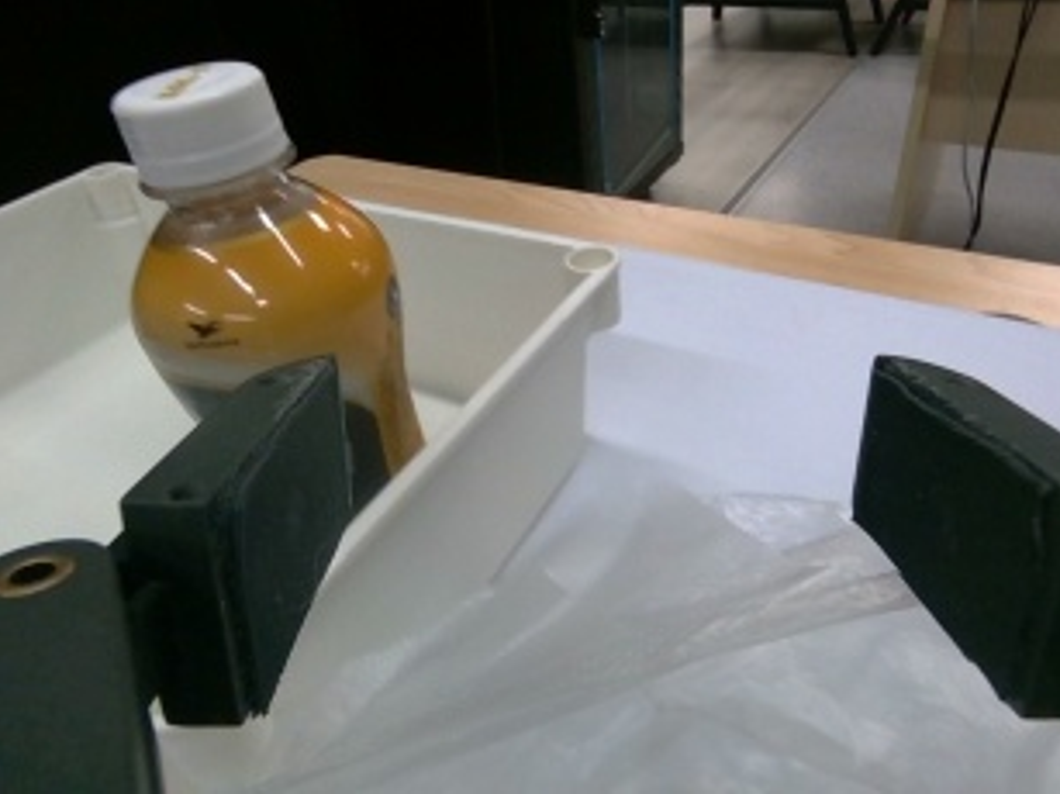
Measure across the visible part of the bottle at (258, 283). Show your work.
Actual size ≈ 5.6 cm
Endpoints: (133, 303), (392, 262)
Apparent size = √((392 - 133)² + (303 - 262)²) = 262 px
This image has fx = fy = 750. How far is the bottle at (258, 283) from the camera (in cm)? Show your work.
Distance from the camera = focal length · actual size / apparent size = 750 · 5.6 / 262 = 16.0 cm
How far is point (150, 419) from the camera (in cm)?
34.4
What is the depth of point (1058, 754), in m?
0.186
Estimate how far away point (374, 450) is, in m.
0.191
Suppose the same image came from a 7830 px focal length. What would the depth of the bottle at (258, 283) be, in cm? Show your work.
Distance from the camera = focal length · actual size / apparent size = 7830 · 5.6 / 262 = 167.4 cm
